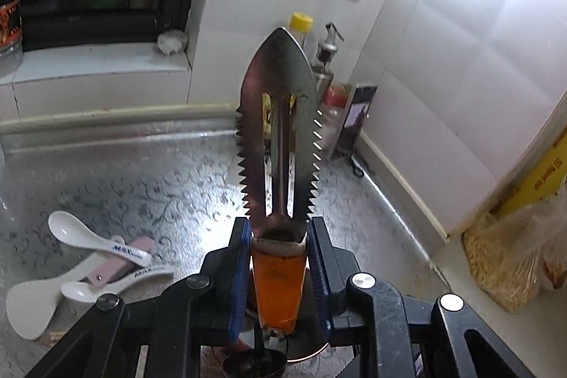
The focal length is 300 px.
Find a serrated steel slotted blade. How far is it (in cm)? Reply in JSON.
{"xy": [278, 72], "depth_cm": 8.7}
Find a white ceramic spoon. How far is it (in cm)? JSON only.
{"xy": [67, 228], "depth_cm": 29.5}
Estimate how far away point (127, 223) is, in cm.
35.6
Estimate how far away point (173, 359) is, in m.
0.049
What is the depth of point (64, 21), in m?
0.375
